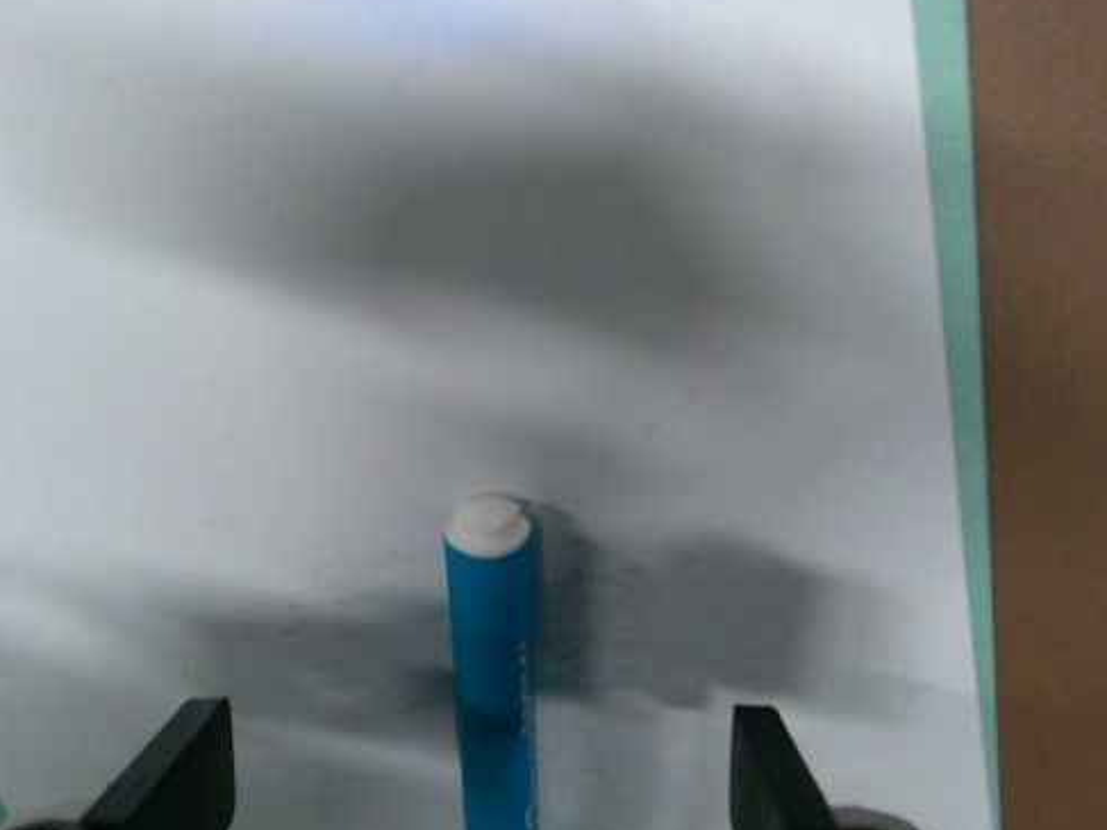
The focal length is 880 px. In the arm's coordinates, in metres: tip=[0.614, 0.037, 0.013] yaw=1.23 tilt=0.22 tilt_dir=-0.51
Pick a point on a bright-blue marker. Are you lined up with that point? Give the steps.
Bright-blue marker: pixel (489, 535)
Spot straight below the gripper: (491, 725)
Gap right in the image: about 0.001 m
Gap up in the image: about 0.039 m
Image right, in the arm's axes = (cos(yaw), sin(yaw)) = (cos(1.23), sin(1.23)) = (0.334, 0.942)
Image up, in the arm's axes = (-sin(yaw), cos(yaw)) = (-0.942, 0.334)
Move = gap right * image right + gap up * image up = 0.001 * (0.334, 0.942) + 0.039 * (-0.942, 0.334) = (-0.036, 0.014) m
Goal = tip + move = (0.614, 0.037) + (-0.036, 0.014) = (0.578, 0.051) m
Length of the move = sqrt((-0.036)^2 + 0.014^2) = 0.039 m
Lined up (within 0.02 m)? 0.039 >= 0.02, so no
